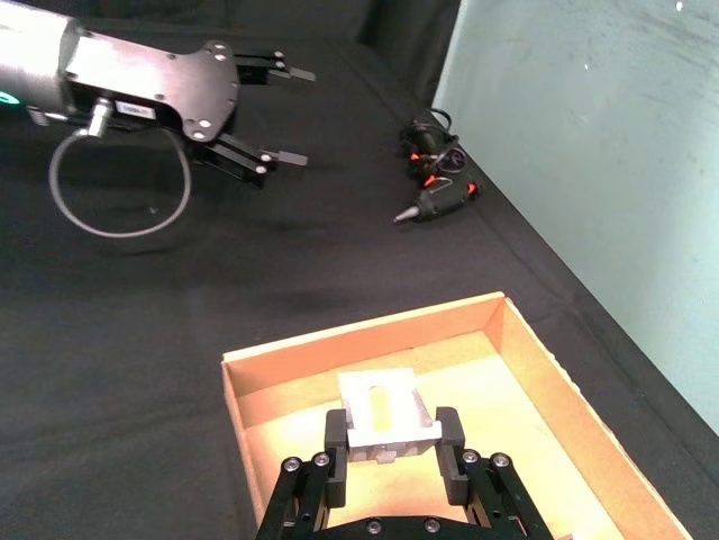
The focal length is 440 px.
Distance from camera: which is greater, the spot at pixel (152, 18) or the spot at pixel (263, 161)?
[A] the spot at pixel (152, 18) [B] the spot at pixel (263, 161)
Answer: [A] the spot at pixel (152, 18)
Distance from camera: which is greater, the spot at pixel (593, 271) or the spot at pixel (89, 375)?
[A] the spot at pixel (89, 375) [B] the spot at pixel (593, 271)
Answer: [B] the spot at pixel (593, 271)
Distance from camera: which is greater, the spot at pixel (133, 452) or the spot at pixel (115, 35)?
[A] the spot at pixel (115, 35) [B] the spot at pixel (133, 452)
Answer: [A] the spot at pixel (115, 35)
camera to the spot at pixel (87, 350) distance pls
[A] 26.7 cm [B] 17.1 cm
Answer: [A] 26.7 cm
